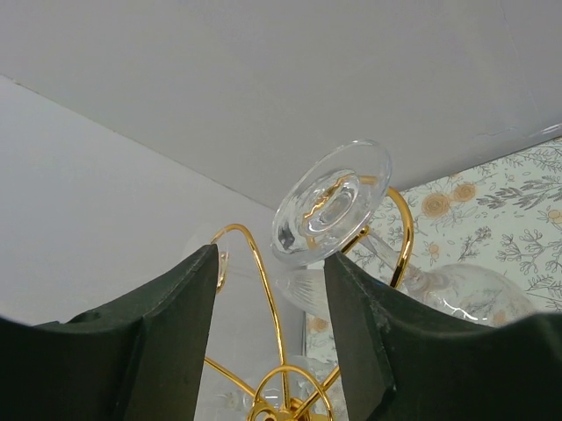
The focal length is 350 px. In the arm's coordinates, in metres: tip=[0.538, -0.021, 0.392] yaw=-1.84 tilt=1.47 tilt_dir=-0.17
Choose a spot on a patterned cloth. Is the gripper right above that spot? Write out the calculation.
Patterned cloth: pixel (490, 215)
Spot straight below the gripper: (496, 358)
Error right in the image ≈ 0.045 m
Error up in the image ≈ 0.166 m
Image right, in the arm's axes = (cos(yaw), sin(yaw)) = (cos(-1.84), sin(-1.84)) = (-0.266, -0.964)
Image up, in the arm's axes = (-sin(yaw), cos(yaw)) = (0.964, -0.266)
Move = error right * image right + error up * image up = 0.045 * (-0.266, -0.964) + 0.166 * (0.964, -0.266) = (0.148, -0.088) m
Target = tip + move = (0.538, -0.021) + (0.148, -0.088) = (0.686, -0.109) m
Length of the move = sqrt(0.148^2 + (-0.088)^2) = 0.172 m
Lined up (within 0.02 m)? 0.172 >= 0.02, so no
